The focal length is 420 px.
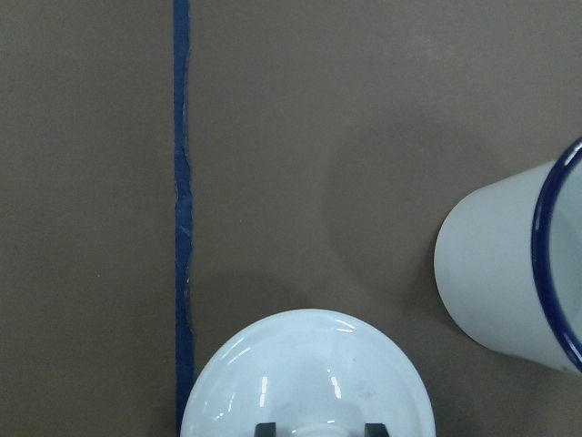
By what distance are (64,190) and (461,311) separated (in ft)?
0.721

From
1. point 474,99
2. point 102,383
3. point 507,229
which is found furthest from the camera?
point 474,99

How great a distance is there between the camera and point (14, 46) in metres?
0.234

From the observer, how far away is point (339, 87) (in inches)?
9.92

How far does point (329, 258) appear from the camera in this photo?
23.8 centimetres

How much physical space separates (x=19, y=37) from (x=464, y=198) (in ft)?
0.881

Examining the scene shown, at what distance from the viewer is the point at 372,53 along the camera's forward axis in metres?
0.257

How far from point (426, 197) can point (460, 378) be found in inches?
4.09

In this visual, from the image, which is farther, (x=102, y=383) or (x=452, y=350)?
(x=452, y=350)

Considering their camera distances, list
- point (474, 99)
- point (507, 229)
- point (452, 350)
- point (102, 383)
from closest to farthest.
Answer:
point (507, 229) → point (102, 383) → point (452, 350) → point (474, 99)

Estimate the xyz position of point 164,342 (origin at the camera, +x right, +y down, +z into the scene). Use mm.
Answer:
(-67, 64, 222)

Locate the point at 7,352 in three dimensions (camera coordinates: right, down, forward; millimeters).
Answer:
(-144, 67, 214)

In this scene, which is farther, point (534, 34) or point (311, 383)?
point (534, 34)

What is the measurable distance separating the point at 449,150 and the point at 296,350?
150mm

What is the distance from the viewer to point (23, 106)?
23.1cm

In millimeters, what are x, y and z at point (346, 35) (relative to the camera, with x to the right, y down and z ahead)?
(34, -112, 257)

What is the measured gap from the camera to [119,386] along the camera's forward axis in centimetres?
21.7

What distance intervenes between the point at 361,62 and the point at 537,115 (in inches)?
4.56

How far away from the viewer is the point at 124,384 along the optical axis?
8.57 inches

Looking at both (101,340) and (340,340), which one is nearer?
(340,340)

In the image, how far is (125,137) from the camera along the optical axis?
23.4 centimetres

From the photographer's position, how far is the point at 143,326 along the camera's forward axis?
222 mm

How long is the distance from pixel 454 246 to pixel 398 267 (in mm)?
36
